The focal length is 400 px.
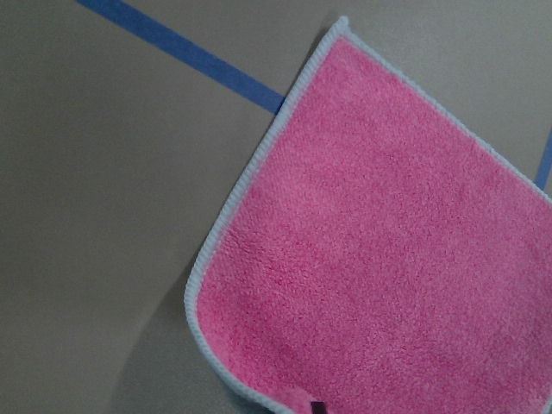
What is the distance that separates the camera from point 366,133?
8.41 inches

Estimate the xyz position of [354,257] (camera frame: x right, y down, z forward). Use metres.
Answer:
(0.041, 0.026, 0.210)

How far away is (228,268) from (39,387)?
0.09 metres

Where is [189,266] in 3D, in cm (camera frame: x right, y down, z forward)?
(-4.0, 2.7, 18.5)

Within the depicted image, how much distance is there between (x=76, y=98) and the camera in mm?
170

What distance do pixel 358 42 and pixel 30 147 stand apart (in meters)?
0.17

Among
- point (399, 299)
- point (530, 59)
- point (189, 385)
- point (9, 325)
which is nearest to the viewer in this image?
point (9, 325)

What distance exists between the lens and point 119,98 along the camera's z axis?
17.5cm

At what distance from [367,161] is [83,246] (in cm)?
14.4

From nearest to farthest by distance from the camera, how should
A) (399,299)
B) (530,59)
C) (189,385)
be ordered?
(189,385) < (399,299) < (530,59)

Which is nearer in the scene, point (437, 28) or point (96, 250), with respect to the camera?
point (96, 250)

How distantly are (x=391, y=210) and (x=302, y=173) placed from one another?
5.5 centimetres

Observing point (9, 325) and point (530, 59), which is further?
point (530, 59)

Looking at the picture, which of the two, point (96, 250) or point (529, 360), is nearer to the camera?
point (96, 250)

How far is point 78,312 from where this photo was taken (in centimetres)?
17.1

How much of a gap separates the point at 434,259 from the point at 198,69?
16.2 cm

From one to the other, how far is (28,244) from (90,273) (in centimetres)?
2.7

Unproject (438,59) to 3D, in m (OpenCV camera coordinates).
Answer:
(0.094, -0.086, 0.231)

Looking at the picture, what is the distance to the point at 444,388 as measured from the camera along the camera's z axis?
23.0cm

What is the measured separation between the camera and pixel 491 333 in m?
0.24

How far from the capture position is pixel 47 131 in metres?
0.17

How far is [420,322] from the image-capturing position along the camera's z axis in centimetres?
22.4

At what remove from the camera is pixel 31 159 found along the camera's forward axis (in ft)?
0.54
